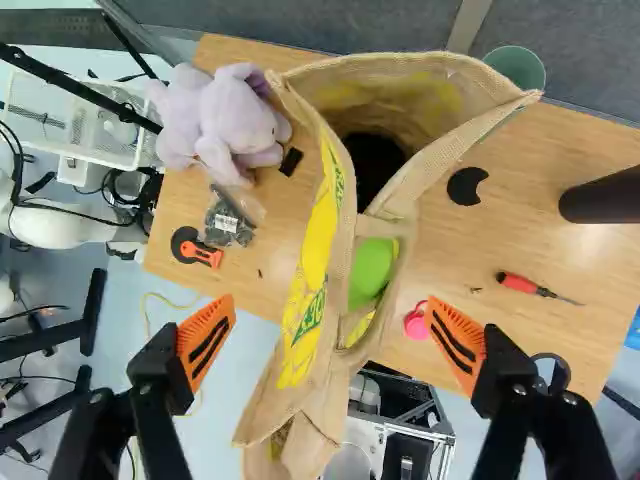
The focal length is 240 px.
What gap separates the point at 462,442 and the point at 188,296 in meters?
1.59

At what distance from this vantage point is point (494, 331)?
9.7cm

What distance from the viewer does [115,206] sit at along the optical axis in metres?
0.76

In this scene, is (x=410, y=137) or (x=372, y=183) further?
(x=372, y=183)

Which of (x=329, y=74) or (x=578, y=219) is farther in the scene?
(x=578, y=219)

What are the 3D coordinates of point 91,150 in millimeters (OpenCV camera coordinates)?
(-691, -288, 678)

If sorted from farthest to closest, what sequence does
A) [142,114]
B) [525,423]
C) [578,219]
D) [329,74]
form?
[142,114] → [578,219] → [329,74] → [525,423]

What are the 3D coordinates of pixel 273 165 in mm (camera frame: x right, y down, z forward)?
(-124, -188, 533)

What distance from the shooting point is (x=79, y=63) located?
1.35 meters

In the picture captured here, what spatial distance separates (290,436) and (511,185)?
577 millimetres

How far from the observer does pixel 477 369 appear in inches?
3.55

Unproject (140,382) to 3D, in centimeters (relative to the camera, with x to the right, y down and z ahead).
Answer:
(-6.2, 4.4, 7.8)

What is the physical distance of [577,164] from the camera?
452 millimetres

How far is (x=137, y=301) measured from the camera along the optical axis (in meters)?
1.38

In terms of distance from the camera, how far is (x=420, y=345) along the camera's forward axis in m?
0.51

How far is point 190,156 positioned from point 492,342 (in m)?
0.63

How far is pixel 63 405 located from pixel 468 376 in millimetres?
2191

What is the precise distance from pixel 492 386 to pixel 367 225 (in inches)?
6.29

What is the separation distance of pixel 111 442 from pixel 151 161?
2.504 feet

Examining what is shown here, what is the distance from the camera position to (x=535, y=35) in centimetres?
35.4

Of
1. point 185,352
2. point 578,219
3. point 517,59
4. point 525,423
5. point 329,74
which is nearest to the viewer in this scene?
point 525,423

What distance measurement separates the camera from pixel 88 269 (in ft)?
4.68

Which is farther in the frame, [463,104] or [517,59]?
[517,59]
